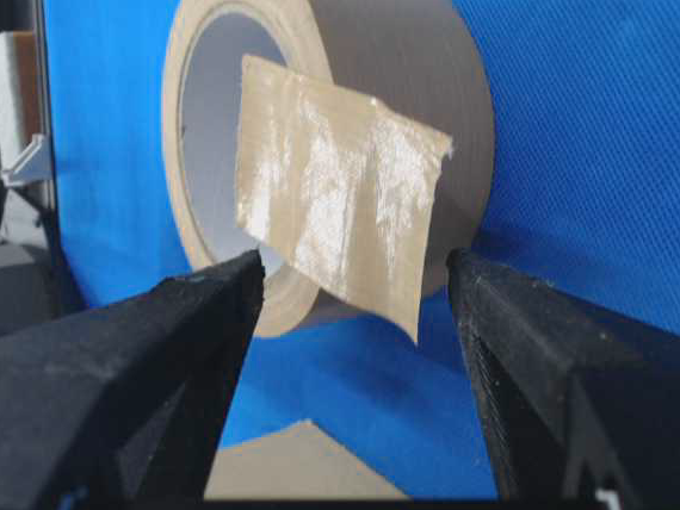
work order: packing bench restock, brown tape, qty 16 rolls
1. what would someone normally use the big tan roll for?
it's normally used for sealing boxes or sticking things together.
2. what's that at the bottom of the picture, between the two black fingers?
it's a flat tan piece with a pointed corner, only partly in view, lying on the blue surface.
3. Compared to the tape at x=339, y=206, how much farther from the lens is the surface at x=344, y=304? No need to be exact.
Something like 1 inch.
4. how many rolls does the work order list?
16 rolls
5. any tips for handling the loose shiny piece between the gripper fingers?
hold it lightly by its edges, since it may be sticky and could fold over on itself.
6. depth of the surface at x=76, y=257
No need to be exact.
Looks like 18 inches.
